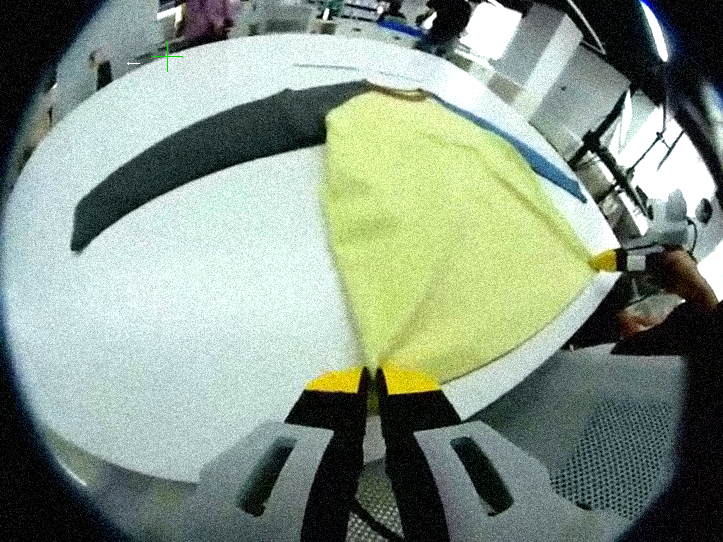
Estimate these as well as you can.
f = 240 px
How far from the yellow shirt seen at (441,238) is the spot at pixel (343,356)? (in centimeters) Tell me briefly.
Roughly 11.1 centimetres in a straight line.
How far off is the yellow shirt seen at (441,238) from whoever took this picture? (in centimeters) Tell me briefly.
Around 17.8 centimetres.
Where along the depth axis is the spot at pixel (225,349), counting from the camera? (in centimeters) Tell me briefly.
11.0 centimetres, roughly.
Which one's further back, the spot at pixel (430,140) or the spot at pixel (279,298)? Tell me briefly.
The spot at pixel (430,140), I'd say.
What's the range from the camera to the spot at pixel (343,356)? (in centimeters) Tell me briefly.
The camera is 12.8 centimetres from the spot at pixel (343,356).
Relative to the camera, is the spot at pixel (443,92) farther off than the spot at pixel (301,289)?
Yep.
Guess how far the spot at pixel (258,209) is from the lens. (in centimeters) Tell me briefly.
15.6 centimetres.
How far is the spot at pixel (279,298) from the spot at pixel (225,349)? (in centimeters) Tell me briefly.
Around 4.5 centimetres, point to point.
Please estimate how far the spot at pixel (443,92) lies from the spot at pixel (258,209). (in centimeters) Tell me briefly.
Best guess: 49.5 centimetres.
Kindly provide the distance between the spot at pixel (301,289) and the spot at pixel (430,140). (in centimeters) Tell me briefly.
Around 23.0 centimetres.
